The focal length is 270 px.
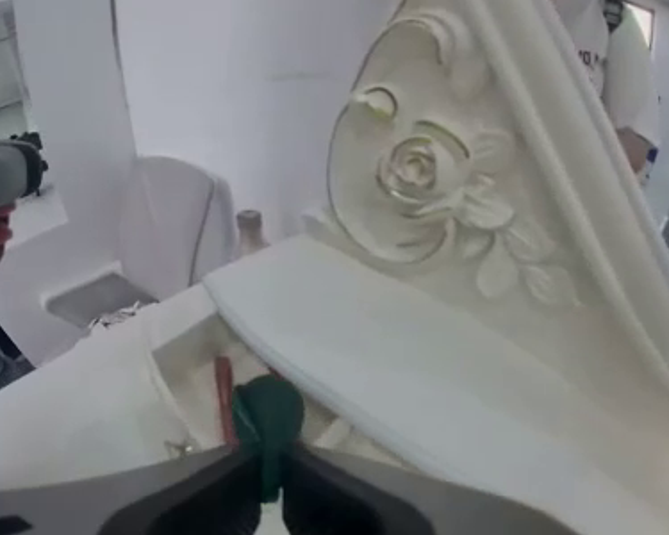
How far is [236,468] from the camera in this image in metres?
0.07

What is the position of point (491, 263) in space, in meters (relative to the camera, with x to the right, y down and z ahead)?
(0.112, -0.006, 0.188)

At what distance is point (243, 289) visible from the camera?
20.6 centimetres

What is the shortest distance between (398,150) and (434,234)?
6.5 centimetres

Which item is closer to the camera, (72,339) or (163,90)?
(163,90)

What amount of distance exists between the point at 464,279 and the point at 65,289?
3.147ft

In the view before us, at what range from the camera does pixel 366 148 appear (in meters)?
0.21

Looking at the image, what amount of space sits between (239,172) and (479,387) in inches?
15.47

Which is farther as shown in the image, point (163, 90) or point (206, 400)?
point (163, 90)

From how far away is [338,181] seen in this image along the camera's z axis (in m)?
0.24

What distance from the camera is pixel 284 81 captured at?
0.917 feet

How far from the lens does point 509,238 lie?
0.575 ft

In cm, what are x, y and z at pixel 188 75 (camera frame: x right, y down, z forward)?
(-22.4, -33.4, 37.0)

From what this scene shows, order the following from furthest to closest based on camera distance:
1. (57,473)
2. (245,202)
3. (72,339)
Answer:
(72,339), (245,202), (57,473)

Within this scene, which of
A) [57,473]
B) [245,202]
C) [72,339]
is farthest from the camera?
[72,339]

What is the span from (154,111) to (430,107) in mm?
595

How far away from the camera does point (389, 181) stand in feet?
0.64

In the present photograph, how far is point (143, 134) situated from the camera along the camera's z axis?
1.819 ft

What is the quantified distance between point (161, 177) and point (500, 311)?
0.64m

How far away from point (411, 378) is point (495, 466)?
6.8cm

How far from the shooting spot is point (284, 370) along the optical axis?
0.500ft

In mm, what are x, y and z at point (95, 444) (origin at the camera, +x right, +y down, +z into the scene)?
(-200, 149, 141)

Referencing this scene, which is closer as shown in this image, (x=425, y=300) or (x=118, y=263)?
(x=425, y=300)
